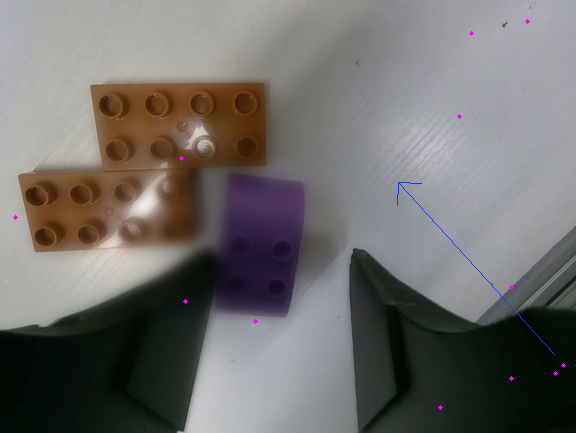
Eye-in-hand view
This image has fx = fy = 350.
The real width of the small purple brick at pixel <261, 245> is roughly 3 cm.
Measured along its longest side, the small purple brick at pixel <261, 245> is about 6 cm.
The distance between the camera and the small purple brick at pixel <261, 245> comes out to 13 cm.
